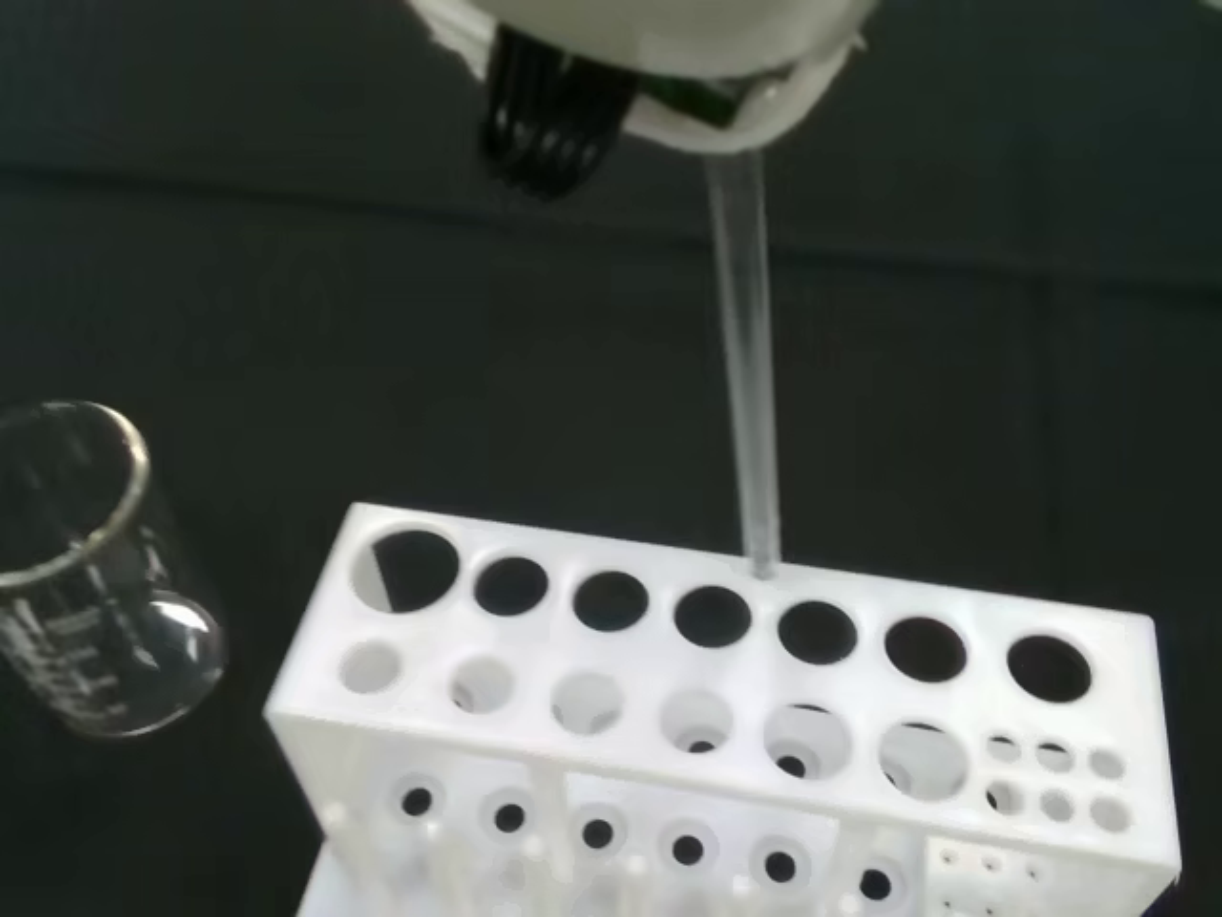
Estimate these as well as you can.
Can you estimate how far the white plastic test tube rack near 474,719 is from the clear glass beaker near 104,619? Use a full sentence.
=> A straight line from the clear glass beaker near 104,619 to the white plastic test tube rack near 474,719 would be 0.13m long.
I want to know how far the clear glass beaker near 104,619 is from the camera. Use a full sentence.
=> The clear glass beaker near 104,619 is at a depth of 0.35m.
